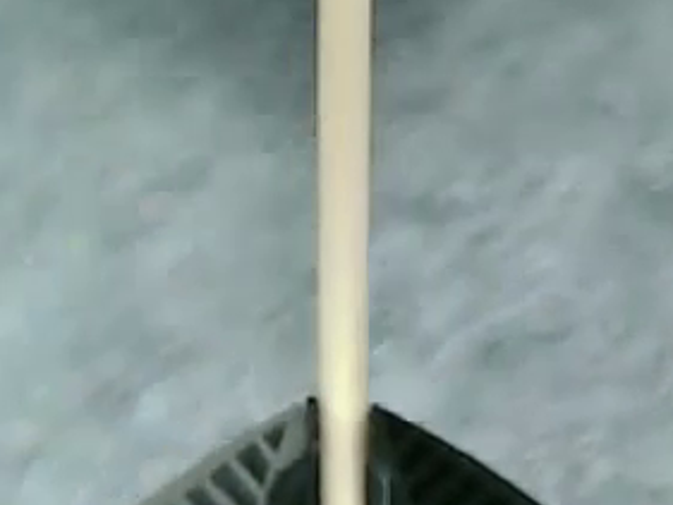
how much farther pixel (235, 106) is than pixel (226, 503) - 2.1 inches
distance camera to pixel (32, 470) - 7.6 inches
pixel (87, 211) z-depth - 6.6 inches
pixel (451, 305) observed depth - 7.1 inches
